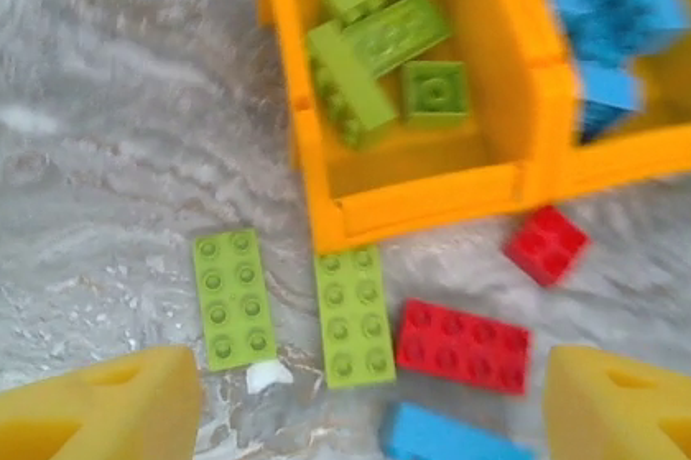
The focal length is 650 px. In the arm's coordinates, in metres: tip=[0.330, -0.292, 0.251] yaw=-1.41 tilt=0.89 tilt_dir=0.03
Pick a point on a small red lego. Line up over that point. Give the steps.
Small red lego: at (547, 243)
Spot straight below the gripper: (290, 420)
Offset right in the image ≈ 0.126 m
Offset up in the image ≈ 0.084 m
Image right, in the arm's axes = (cos(yaw), sin(yaw)) = (cos(-1.41), sin(-1.41)) = (0.160, -0.987)
Image up, in the arm's axes = (-sin(yaw), cos(yaw)) = (0.987, 0.160)
Move = offset right * image right + offset up * image up = 0.126 * (0.160, -0.987) + 0.084 * (0.987, 0.160) = (0.103, -0.111) m
New position = tip + move = (0.330, -0.292) + (0.103, -0.111) = (0.433, -0.403) m
Distance to move = sqrt(0.103^2 + (-0.111)^2) = 0.151 m
Lined up to begin with (within 0.02 m)? 0.151 >= 0.02, so no
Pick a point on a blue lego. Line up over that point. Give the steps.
Blue lego: at (458, 449)
Spot straight below the gripper: (290, 420)
Offset right in the image ≈ 0.071 m
Offset up in the image ≈ -0.013 m
Image right, in the arm's axes = (cos(yaw), sin(yaw)) = (cos(-1.41), sin(-1.41)) = (0.160, -0.987)
Image up, in the arm's axes = (-sin(yaw), cos(yaw)) = (0.987, 0.160)
Move = offset right * image right + offset up * image up = 0.071 * (0.160, -0.987) + (-0.013) * (0.987, 0.160) = (-0.001, -0.072) m
New position = tip + move = (0.330, -0.292) + (-0.001, -0.072) = (0.329, -0.364) m
Distance to move = sqrt((-0.001)^2 + (-0.072)^2) = 0.072 m
Lined up to begin with (within 0.02 m)? 0.072 >= 0.02, so no
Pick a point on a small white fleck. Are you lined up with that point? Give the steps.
Small white fleck: at (267, 375)
Spot straight below the gripper: (290, 420)
Offset right in the image ≈ -0.012 m
Offset up in the image ≈ 0.019 m
Image right, in the arm's axes = (cos(yaw), sin(yaw)) = (cos(-1.41), sin(-1.41)) = (0.160, -0.987)
Image up, in the arm's axes = (-sin(yaw), cos(yaw)) = (0.987, 0.160)
Move = offset right * image right + offset up * image up = -0.012 * (0.160, -0.987) + 0.019 * (0.987, 0.160) = (0.017, 0.015) m
New position = tip + move = (0.330, -0.292) + (0.017, 0.015) = (0.347, -0.277) m
Distance to move = sqrt(0.017^2 + 0.015^2) = 0.023 m
Lined up (within 0.02 m)? 0.023 >= 0.02, so no
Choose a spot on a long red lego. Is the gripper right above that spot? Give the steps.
Long red lego: at (463, 345)
Spot straight below the gripper: (290, 420)
Offset right in the image ≈ 0.078 m
Offset up in the image ≈ 0.033 m
Image right, in the arm's axes = (cos(yaw), sin(yaw)) = (cos(-1.41), sin(-1.41)) = (0.160, -0.987)
Image up, in the arm's axes = (-sin(yaw), cos(yaw)) = (0.987, 0.160)
Move = offset right * image right + offset up * image up = 0.078 * (0.160, -0.987) + 0.033 * (0.987, 0.160) = (0.045, -0.072) m
New position = tip + move = (0.330, -0.292) + (0.045, -0.072) = (0.375, -0.364) m
Distance to move = sqrt(0.045^2 + (-0.072)^2) = 0.085 m
Lined up (within 0.02 m)? 0.085 >= 0.02, so no
